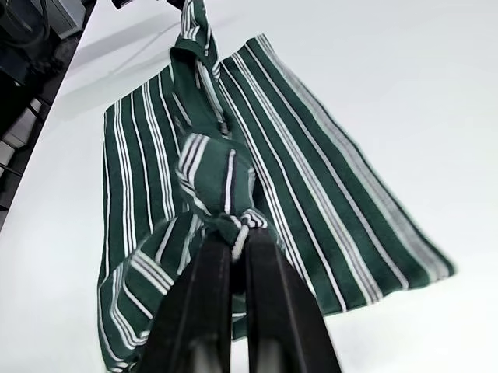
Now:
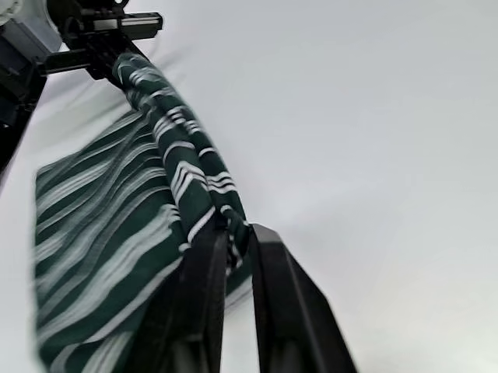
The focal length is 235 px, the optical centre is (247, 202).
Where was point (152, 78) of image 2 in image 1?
moved
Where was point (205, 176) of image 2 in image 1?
moved
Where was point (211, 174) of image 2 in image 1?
moved
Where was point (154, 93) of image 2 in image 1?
moved
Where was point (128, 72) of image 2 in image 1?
moved
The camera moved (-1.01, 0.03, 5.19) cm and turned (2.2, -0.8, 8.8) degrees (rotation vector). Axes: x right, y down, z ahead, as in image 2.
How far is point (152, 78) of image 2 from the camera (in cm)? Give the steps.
Same point in image 1: it moved, so can't triangulate
Estimated depth ≈ 19.9 cm
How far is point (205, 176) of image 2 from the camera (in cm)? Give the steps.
Same point in image 1: it moved, so can't triangulate
Estimated depth ≈ 13.5 cm
